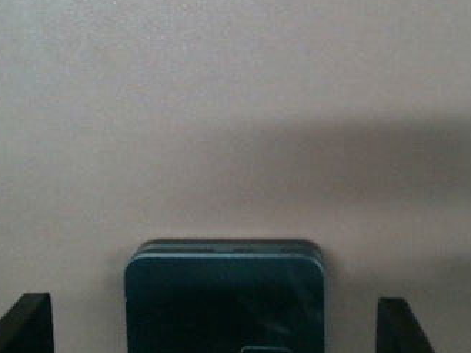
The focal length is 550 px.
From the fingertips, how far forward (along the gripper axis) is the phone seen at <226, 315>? Approximately 29 mm.
